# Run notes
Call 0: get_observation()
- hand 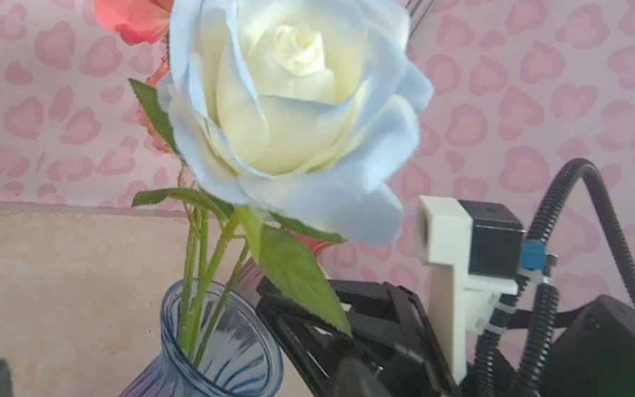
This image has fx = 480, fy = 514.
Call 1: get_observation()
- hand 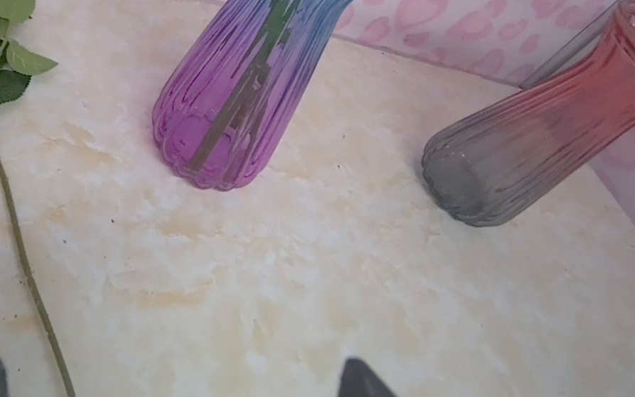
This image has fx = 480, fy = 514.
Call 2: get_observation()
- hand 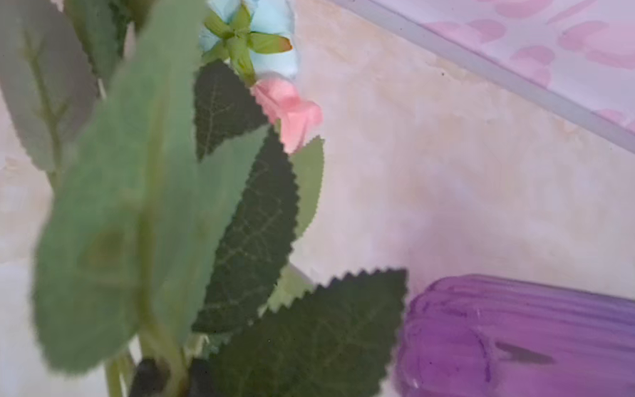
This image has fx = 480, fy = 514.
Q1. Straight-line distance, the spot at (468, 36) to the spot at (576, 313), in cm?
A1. 25.0 cm

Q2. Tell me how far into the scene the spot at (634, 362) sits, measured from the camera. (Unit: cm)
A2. 25.5 cm

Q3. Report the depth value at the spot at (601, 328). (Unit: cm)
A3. 26.8 cm

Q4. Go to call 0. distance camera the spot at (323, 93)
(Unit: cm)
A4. 15.2 cm

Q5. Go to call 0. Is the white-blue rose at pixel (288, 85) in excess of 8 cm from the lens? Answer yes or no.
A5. yes

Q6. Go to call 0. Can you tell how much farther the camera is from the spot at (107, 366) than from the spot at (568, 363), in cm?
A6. 21.4 cm

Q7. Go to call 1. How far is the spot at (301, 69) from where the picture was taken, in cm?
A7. 33.3 cm

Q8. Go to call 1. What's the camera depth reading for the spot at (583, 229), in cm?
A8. 70.3 cm

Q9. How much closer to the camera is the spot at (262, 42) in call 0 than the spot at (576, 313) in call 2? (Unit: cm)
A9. 13.1 cm

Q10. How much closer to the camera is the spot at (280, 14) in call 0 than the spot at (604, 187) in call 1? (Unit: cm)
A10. 65.8 cm

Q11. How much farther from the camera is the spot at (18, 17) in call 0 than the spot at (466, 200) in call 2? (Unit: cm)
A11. 8.3 cm

